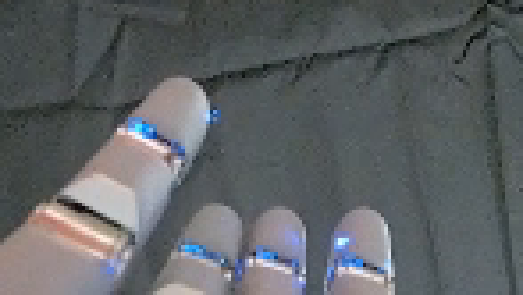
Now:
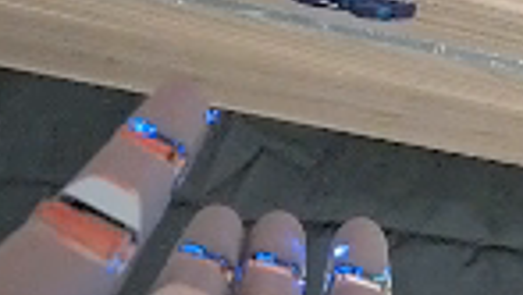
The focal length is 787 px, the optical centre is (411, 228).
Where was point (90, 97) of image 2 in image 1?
out of view
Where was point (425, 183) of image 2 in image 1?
out of view
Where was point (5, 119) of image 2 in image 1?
out of view
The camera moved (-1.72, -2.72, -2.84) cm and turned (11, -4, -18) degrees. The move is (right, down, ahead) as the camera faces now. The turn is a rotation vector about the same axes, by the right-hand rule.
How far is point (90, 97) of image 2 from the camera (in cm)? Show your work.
In image 1: out of view, so can't triangulate
Estimated depth ~ 76.4 cm
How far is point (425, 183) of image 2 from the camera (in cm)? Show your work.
In image 1: out of view, so can't triangulate
Estimated depth ~ 84.0 cm
